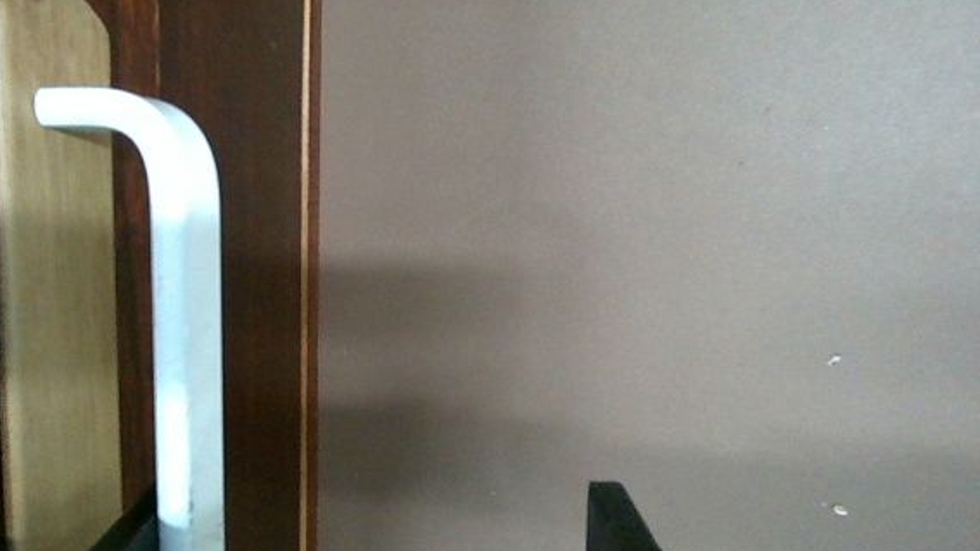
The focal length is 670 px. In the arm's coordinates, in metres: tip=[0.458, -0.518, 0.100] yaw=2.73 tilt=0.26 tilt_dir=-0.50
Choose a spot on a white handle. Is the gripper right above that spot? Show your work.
White handle: pixel (178, 161)
Spot straight below the gripper: (477, 398)
Offset right in the picture ~ -0.025 m
Offset up in the picture ~ 0.084 m
Picture right, in the arm's axes = (cos(yaw), sin(yaw)) = (cos(2.73), sin(2.73)) = (-0.916, 0.400)
Picture up, in the arm's axes = (-sin(yaw), cos(yaw)) = (-0.400, -0.916)
Move = offset right * picture right + offset up * picture up = -0.025 * (-0.916, 0.400) + 0.084 * (-0.400, -0.916) = (-0.011, -0.087) m
New position = tip + move = (0.458, -0.518) + (-0.011, -0.087) = (0.447, -0.605) m
Length of the move = sqrt((-0.011)**2 + (-0.087)**2) = 0.088 m
Lined up (within 0.02 m)? 0.088 >= 0.02, so no
